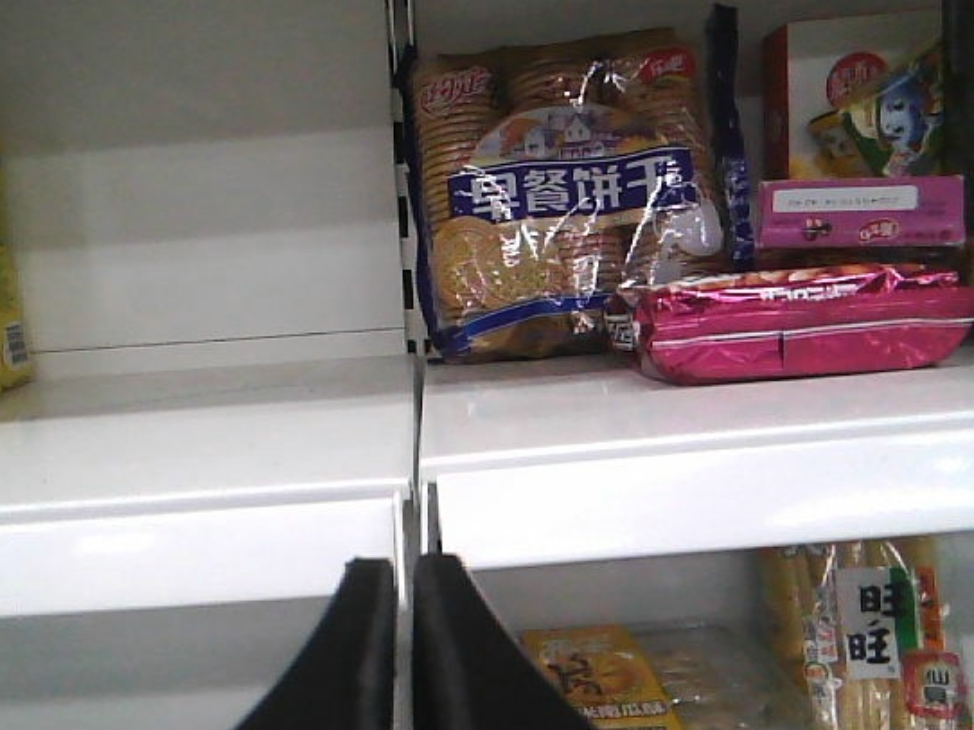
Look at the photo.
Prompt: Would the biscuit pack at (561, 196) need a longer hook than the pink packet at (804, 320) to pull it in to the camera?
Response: Yes

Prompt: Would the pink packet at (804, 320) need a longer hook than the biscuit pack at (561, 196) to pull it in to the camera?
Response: No

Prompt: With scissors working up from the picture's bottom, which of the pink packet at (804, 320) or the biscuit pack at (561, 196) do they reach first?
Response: The pink packet

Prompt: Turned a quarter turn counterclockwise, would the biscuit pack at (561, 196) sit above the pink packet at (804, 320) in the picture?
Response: No

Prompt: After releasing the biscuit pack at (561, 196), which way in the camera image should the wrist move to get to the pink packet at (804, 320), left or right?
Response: Right

